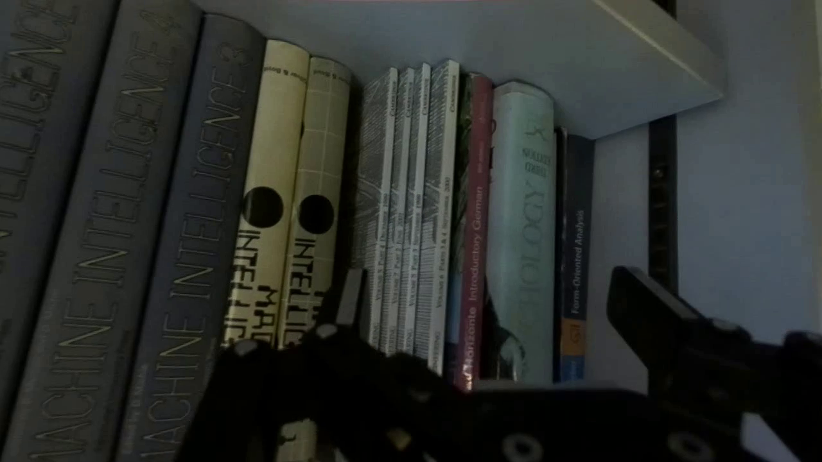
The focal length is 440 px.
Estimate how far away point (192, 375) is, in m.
0.224
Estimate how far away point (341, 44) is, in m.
0.260
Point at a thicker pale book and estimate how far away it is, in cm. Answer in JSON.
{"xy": [252, 312], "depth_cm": 24.1}
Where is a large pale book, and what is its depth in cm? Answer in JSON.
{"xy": [435, 244], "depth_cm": 24.1}
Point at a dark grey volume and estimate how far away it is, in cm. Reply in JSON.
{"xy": [64, 425], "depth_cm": 19.4}
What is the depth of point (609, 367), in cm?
29.2
